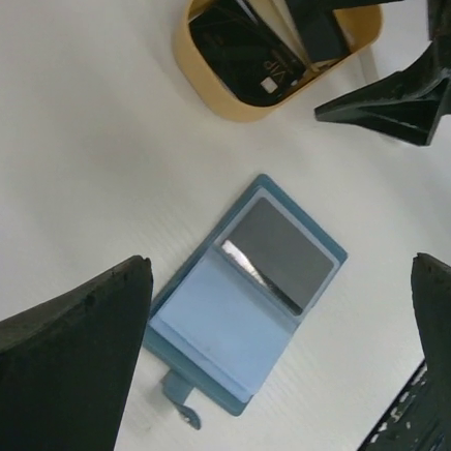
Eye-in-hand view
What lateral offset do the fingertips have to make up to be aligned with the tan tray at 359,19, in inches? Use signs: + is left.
-2.8
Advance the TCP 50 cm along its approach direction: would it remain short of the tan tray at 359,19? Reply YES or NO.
NO
